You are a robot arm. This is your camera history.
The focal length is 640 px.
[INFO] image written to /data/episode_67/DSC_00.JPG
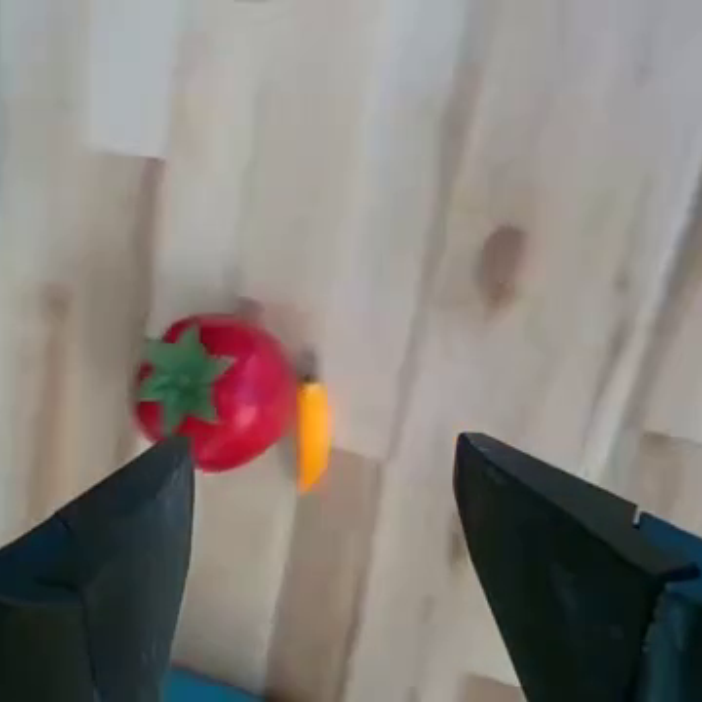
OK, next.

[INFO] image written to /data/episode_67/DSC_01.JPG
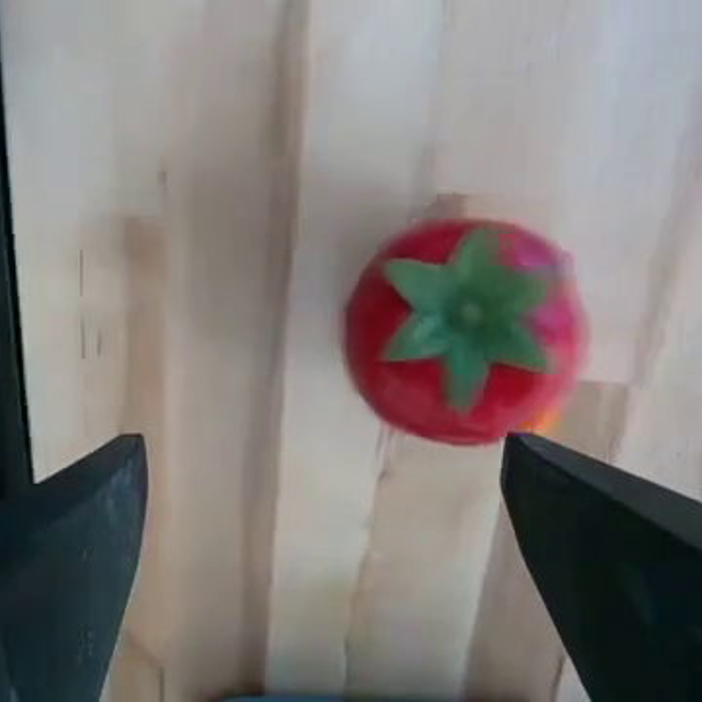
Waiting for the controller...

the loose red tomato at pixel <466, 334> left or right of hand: right
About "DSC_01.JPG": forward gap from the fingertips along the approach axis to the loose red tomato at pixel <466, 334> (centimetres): 5.5
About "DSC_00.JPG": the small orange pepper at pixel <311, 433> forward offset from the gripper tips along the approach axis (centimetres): 16.7
